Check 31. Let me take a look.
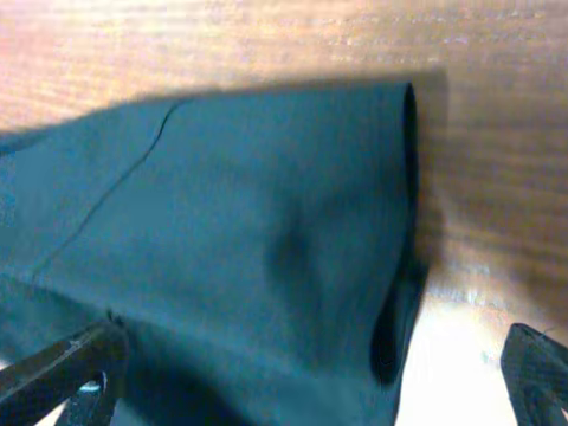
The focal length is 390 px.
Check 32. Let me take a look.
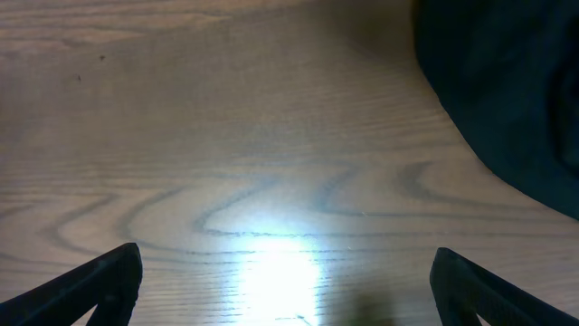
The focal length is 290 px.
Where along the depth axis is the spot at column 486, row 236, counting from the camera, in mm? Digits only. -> 296
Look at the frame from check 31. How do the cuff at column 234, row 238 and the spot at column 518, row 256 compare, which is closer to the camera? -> spot at column 518, row 256
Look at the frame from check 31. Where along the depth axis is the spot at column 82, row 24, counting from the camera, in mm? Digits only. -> 218
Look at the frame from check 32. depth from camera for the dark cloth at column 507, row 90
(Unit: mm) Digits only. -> 266
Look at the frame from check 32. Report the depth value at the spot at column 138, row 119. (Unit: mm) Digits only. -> 340
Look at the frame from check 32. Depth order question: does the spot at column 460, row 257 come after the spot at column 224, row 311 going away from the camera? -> no
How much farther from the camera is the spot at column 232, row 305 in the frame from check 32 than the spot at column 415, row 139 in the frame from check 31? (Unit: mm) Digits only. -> 210
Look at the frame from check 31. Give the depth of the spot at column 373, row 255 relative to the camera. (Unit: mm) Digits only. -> 129
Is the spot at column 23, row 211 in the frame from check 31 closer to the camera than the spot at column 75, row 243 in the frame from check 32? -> yes
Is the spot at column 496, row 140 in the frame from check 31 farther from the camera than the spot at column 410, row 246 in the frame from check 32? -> no
